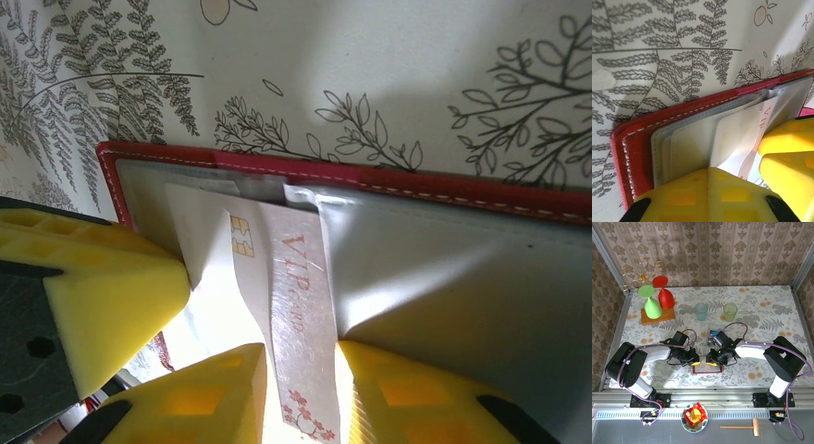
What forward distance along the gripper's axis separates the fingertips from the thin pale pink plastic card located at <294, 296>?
1.2 centimetres.
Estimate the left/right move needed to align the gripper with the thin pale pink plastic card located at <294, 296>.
0.2 centimetres to the left.
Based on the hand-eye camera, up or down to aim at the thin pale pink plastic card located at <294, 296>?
Up.
